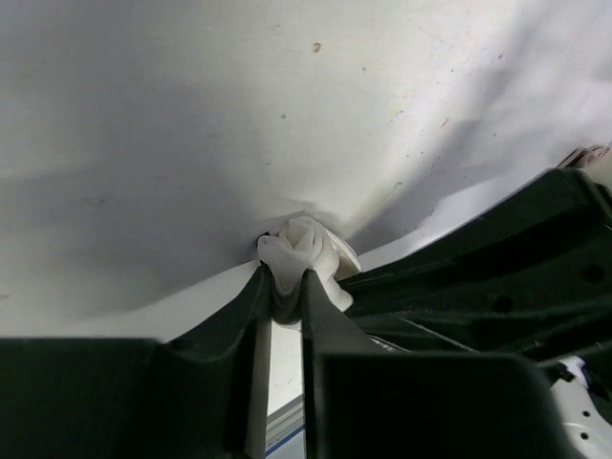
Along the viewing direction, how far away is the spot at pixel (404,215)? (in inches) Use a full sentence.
The camera sees the spot at pixel (404,215) at a depth of 9.1 inches.

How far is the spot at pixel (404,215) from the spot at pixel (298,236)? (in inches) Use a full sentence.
In the real scene, the spot at pixel (404,215) and the spot at pixel (298,236) are separated by 3.9 inches, point to point.

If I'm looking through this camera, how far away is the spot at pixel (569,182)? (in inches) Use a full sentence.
From the lens, the spot at pixel (569,182) is about 6.0 inches away.

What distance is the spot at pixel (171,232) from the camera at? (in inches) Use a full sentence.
The distance from the camera to the spot at pixel (171,232) is 4.8 inches.

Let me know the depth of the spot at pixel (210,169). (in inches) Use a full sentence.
The spot at pixel (210,169) has a depth from the camera of 4.5 inches.

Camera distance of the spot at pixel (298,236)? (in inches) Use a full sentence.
From the lens, the spot at pixel (298,236) is about 6.1 inches away.

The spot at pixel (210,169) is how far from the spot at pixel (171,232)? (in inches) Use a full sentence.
The 3D distance between the spot at pixel (171,232) and the spot at pixel (210,169) comes to 1.0 inches.

